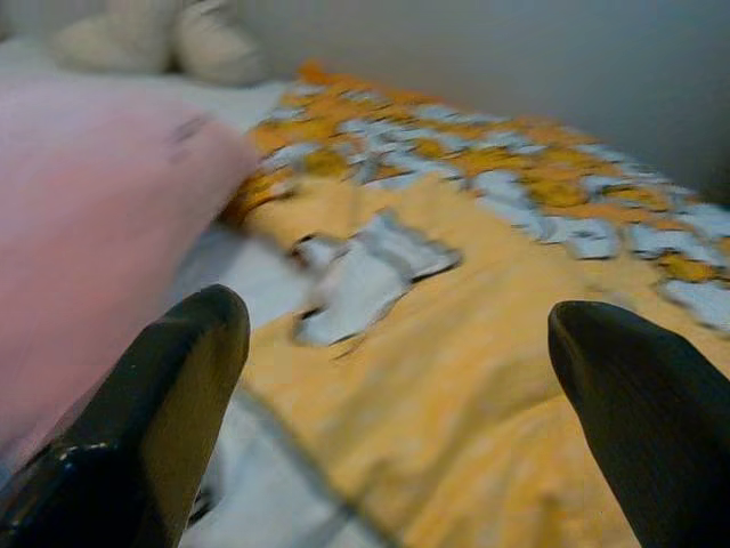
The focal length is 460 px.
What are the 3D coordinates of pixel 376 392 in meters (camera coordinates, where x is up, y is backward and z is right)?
(-0.075, -0.286, 0.006)

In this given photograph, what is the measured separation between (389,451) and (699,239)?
1.832 ft

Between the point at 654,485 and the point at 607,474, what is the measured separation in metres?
0.014

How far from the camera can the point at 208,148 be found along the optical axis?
1.397 ft

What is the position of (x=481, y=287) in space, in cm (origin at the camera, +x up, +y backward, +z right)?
(-1.3, -34.3, 8.4)

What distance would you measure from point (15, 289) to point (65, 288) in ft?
0.070

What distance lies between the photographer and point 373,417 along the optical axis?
27.5 cm

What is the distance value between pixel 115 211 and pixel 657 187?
0.852 meters

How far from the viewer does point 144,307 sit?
0.949 ft

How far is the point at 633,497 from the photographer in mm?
76

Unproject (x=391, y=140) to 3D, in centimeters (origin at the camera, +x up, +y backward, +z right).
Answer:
(23.7, -86.3, 4.4)

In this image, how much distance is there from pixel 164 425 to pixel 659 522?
7.4cm

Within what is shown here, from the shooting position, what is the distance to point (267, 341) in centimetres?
33.0

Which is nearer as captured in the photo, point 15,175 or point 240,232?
point 15,175

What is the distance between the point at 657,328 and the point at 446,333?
0.234m

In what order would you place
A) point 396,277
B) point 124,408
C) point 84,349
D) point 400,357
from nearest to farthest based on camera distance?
point 124,408 → point 84,349 → point 400,357 → point 396,277

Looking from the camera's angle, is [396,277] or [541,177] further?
[541,177]

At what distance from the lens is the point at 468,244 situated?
1.283 ft

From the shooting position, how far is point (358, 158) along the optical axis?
2.450 feet

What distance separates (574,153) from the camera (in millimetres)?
949

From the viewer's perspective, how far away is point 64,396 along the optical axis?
0.740 ft

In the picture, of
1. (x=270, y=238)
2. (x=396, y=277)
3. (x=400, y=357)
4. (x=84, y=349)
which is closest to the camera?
(x=84, y=349)

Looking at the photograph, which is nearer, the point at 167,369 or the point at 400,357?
the point at 167,369
